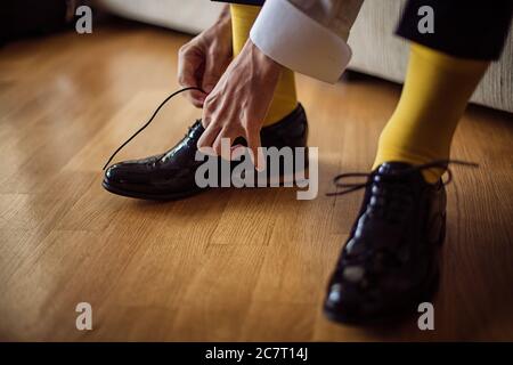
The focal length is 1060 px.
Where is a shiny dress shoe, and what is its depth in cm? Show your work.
Location: (185, 164)
Edge pixels: (107, 189), (306, 123)
Size in pixels = √((306 − 107)² + (189 − 123)²) = 210 px
Actual size ≈ 26.8 cm
Depth = focal length × actual size / size in pixels = 1060 × 26.8 / 210 = 135.3 cm
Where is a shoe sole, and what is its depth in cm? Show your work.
Location: (188, 192)
Edge pixels: (106, 189), (302, 180)
Size in pixels = √((302 − 106)² + (189 − 180)²) = 196 px
Actual size ≈ 26.2 cm
Depth = focal length × actual size / size in pixels = 1060 × 26.2 / 196 = 141.7 cm
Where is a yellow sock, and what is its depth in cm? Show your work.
Location: (429, 108)
Edge pixels: (404, 161), (454, 57)
Size in pixels = √((454 − 404)² + (161 − 57)²) = 115 px
Actual size ≈ 12.6 cm
Depth = focal length × actual size / size in pixels = 1060 × 12.6 / 115 = 116.1 cm
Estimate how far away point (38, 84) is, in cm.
186.1
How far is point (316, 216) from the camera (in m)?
1.322
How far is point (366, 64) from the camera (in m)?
1.712
